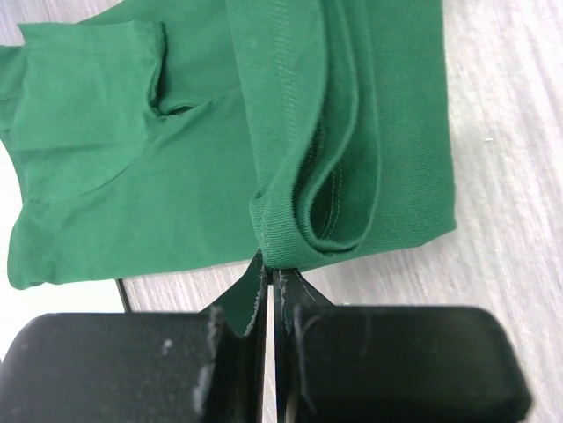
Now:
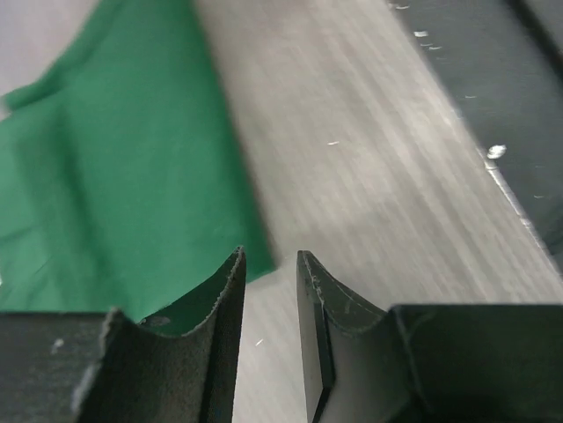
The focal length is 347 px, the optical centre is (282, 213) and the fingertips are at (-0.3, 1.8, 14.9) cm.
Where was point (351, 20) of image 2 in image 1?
[549, 30]
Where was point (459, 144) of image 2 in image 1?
out of view
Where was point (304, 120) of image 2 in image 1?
[466, 110]
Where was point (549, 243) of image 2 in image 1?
out of view
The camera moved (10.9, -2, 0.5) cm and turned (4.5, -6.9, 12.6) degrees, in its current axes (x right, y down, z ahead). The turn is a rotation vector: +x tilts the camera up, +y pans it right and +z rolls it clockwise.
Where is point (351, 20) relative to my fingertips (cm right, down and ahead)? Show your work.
In image 1: (549, 30)
Lens distortion: small
Without the rotation = (549, 30) rotated by (-4.5, 6.9, -12.6) degrees = (559, -13)
Parallax in x = 559 - 351 = 208 px
Pixels from centre = 559 - 282 = 277 px
Depth = (focal length * move right - pixels from centre * move ahead) / parallax = (347 * 10.9 - 277 * 0.5) / 208 = (3782.3 - 138.5) / 208 = 3643.8 / 208 = 17.5 cm
Right of the camera = (x - centre x) * depth / focal length = (351 - 282) * 17.5 / 347 = 3.5 cm
Down from the camera = (y - centre y) * depth / focal length = (20 - 213) * 17.5 / 347 = -9.7 cm
From the fingertips = (right, down, depth) - fingertips = (3.5, -9.7, 17.5) - (-0.3, 1.8, 14.9) = (3.8, -11.5, 2.6) cm
If I closed now, would that point be between the fingertips? no
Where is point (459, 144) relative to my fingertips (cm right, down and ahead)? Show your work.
In image 1: out of view, so can't triangulate
Estimated depth: about 15.7 cm
Right of the camera = (x - centre x) * depth / focal length = (459 - 282) * 15.7 / 347 = 8.0 cm
Down from the camera = (y - centre y) * depth / focal length = (144 - 213) * 15.7 / 347 = -3.1 cm
From the fingertips = (right, down, depth) - fingertips = (8.0, -3.1, 15.7) - (-0.3, 1.8, 14.9) = (8.3, -4.9, 0.8) cm
If I closed now, would that point be between the fingertips? no
